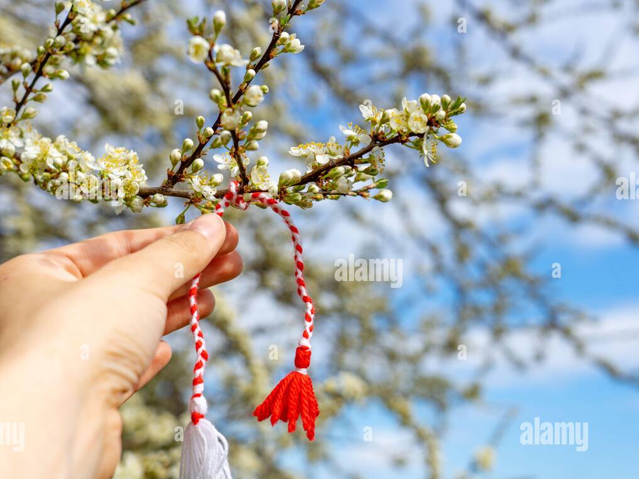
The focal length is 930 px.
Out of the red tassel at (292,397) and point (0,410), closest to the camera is point (0,410).
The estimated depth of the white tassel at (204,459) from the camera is 36.7 centimeters.
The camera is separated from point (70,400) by 32.1 centimeters.
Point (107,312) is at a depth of 33.7 centimeters.
